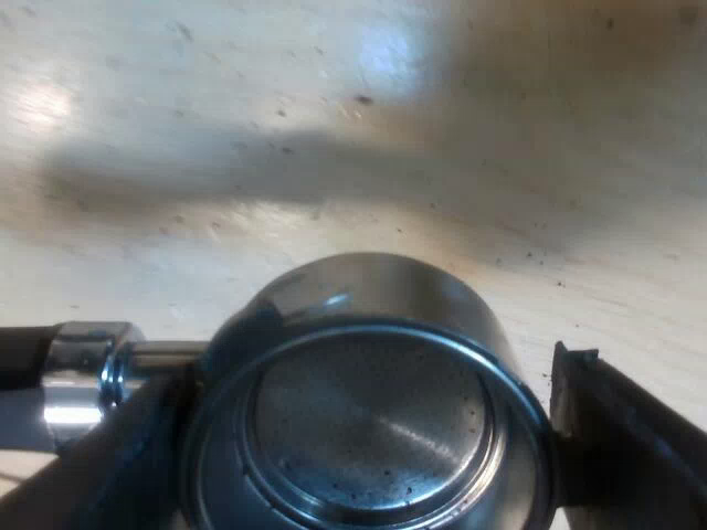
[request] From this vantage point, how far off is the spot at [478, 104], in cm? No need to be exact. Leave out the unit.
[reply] 19
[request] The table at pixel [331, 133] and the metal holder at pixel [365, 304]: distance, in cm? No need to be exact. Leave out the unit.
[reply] 10
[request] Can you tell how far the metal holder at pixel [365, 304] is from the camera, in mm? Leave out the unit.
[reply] 102
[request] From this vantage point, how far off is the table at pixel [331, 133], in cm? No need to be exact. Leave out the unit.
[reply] 20
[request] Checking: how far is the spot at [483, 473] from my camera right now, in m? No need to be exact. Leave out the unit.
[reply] 0.13
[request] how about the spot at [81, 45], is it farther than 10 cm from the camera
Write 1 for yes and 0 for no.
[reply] 1
